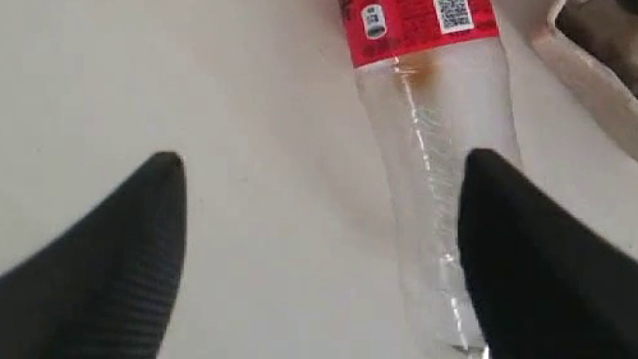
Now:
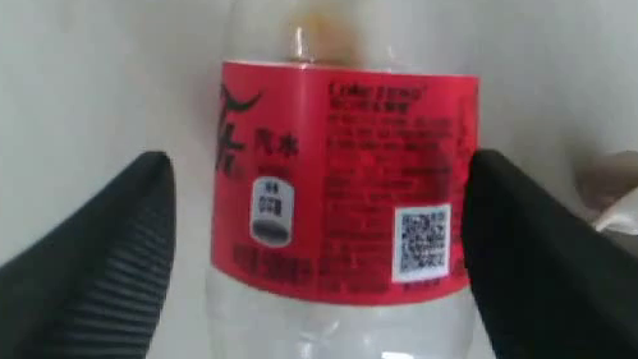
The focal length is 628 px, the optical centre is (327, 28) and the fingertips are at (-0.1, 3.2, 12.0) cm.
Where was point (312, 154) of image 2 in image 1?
out of view
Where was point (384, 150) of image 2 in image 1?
out of view
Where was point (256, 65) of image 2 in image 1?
out of view
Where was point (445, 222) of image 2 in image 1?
[464, 2]
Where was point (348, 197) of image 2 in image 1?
out of view
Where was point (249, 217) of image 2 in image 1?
[365, 30]
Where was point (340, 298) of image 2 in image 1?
[417, 48]
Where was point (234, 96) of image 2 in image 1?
out of view
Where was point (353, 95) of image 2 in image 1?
out of view
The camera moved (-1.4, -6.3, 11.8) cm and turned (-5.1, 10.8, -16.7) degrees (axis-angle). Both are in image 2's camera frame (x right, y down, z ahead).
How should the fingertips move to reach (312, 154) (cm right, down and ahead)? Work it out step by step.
Same point in image 1: out of view, so can't triangulate
Depth by eye ≈ 12.6 cm
Right of the camera = (x - centre x) * depth / focal length = (312 - 327) * 12.6 / 628 = -0.3 cm
Down from the camera = (y - centre y) * depth / focal length = (154 - 28) * 12.6 / 628 = 2.5 cm
From the fingertips = (right, down, depth) - fingertips = (-0.3, 2.5, 12.6) - (-0.1, 3.2, 12.0) = (-0.2, -0.7, 0.6) cm
Between the fingers? maybe
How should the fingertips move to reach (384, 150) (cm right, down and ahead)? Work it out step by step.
Same point in image 1: out of view, so can't triangulate
Depth by eye ≈ 12.6 cm
Right of the camera = (x - centre x) * depth / focal length = (384 - 327) * 12.6 / 628 = 1.1 cm
Down from the camera = (y - centre y) * depth / focal length = (150 - 28) * 12.6 / 628 = 2.4 cm
From the fingertips = (right, down, depth) - fingertips = (1.1, 2.4, 12.6) - (-0.1, 3.2, 12.0) = (1.2, -0.8, 0.6) cm
Between the fingers? maybe
